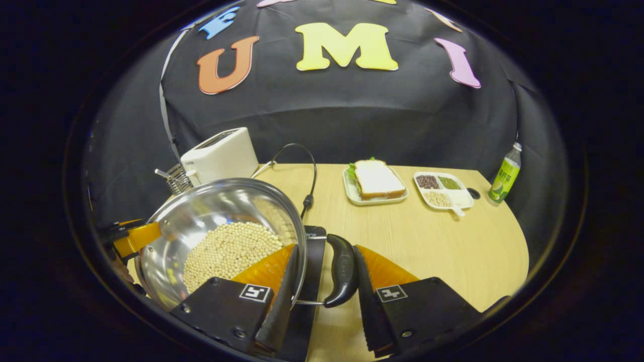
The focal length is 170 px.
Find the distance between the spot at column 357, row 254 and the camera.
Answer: about 0.118 m
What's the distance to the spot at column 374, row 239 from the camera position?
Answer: about 0.274 m
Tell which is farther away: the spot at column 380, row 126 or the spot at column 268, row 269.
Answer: the spot at column 380, row 126
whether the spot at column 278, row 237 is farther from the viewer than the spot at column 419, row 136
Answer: nope
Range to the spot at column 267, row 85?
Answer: about 0.466 m
